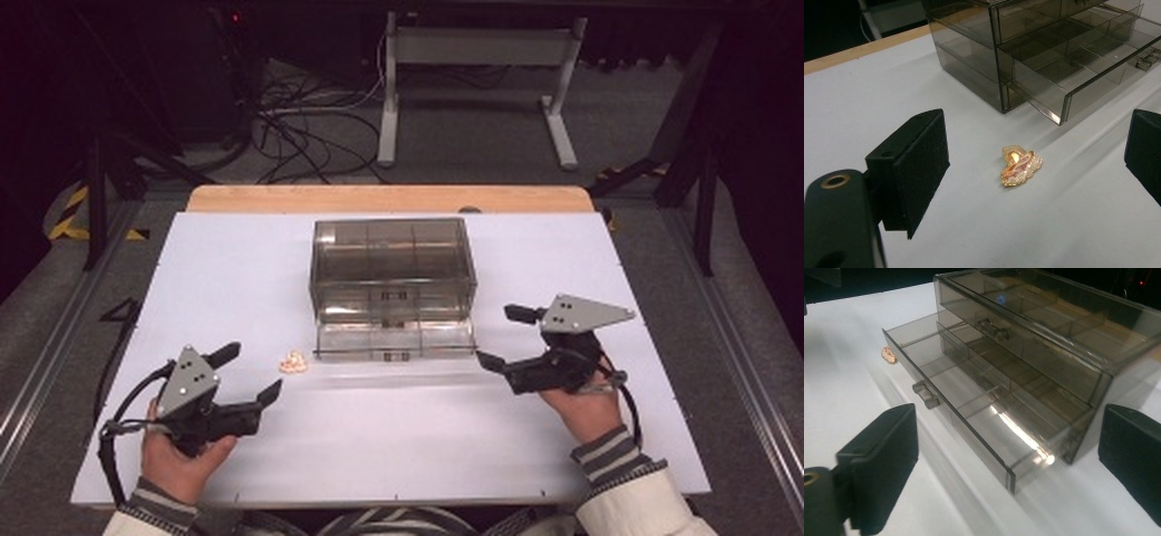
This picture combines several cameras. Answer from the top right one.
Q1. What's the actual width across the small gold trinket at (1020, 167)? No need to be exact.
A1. approx. 3 centimetres

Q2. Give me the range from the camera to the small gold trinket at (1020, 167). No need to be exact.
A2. approx. 19 centimetres

